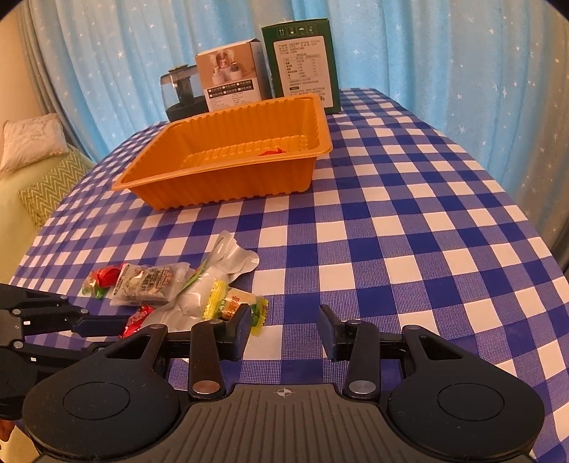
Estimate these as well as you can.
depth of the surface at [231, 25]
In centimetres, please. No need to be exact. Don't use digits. sixty-six centimetres
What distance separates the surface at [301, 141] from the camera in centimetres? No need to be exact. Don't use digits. forty centimetres
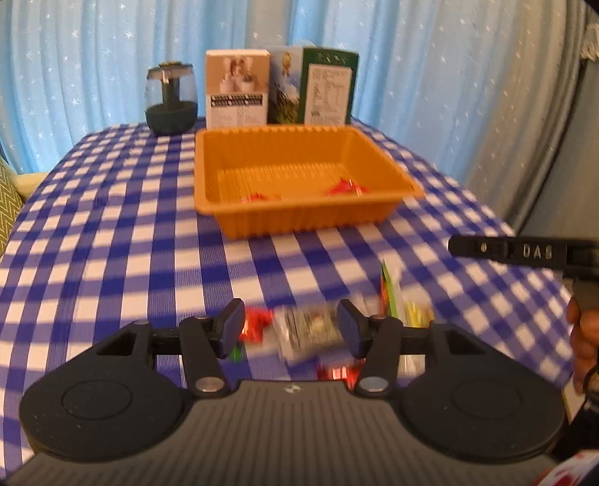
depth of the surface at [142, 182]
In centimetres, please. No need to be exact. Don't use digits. thirty-nine centimetres
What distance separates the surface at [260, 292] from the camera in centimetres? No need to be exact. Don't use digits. twenty-seven centimetres
